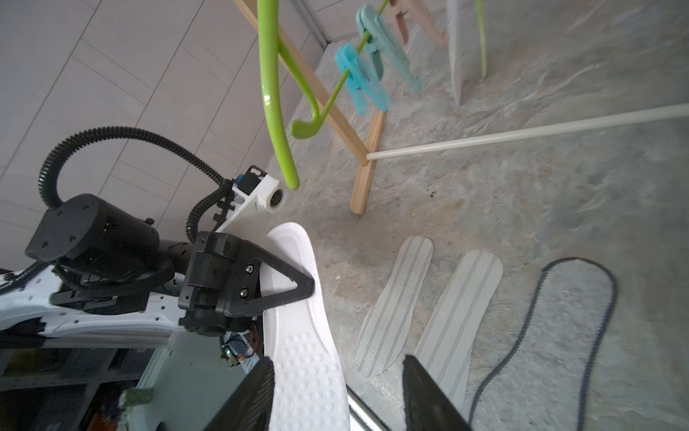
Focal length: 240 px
### Please compute the straight-line distance between the grey felt insole at pixel (559, 336) and the grey-striped insole at pixel (394, 298).
193 millimeters

### Tell me if the grey-striped insole at pixel (394, 298) is wider than 80 millimeters. Write 1 for yes and 0 for no.
0

### Is the grey felt insole at pixel (559, 336) or is the grey-striped insole at pixel (394, 298) the farther one from the camera?
The grey-striped insole

